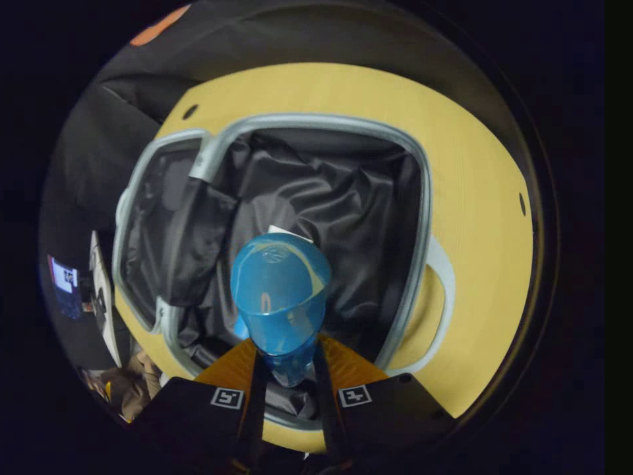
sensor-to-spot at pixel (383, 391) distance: 6.3 cm
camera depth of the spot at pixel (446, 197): 25.9 cm
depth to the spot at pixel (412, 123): 28.3 cm
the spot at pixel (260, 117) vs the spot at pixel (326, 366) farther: The spot at pixel (260, 117)
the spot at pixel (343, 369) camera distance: 8.9 cm
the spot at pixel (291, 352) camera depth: 8.3 cm
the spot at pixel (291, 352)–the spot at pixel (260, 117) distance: 25.6 cm
